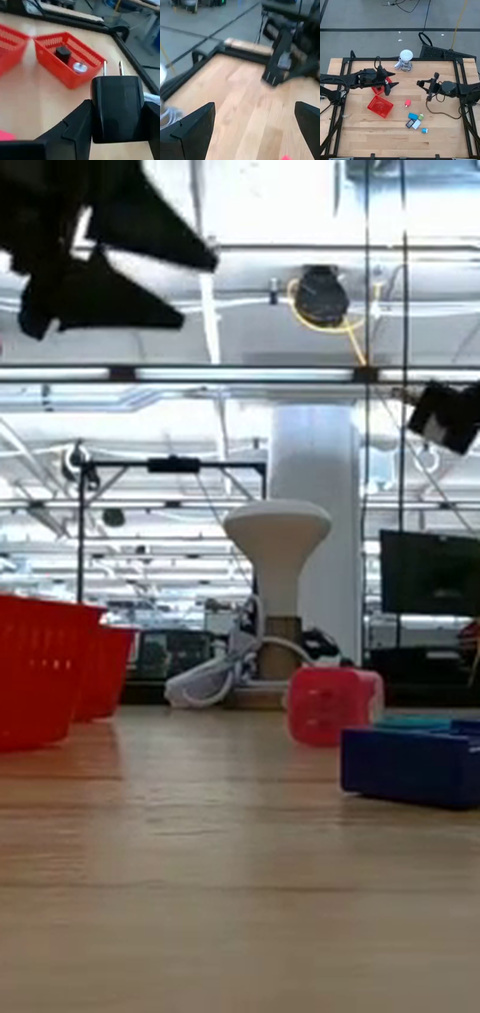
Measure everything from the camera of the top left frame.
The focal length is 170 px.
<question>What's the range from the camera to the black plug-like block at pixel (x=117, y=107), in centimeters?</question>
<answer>9.1 centimeters</answer>
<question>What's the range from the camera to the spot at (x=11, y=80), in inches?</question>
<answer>13.8 inches</answer>
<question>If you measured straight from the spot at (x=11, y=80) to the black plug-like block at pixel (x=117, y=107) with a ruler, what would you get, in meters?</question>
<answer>0.303 meters</answer>
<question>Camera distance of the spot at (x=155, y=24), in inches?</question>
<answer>108.1 inches</answer>
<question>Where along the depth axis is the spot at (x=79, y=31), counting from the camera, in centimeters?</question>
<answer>62.9 centimeters</answer>
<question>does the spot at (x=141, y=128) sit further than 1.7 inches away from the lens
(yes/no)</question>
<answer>Yes</answer>
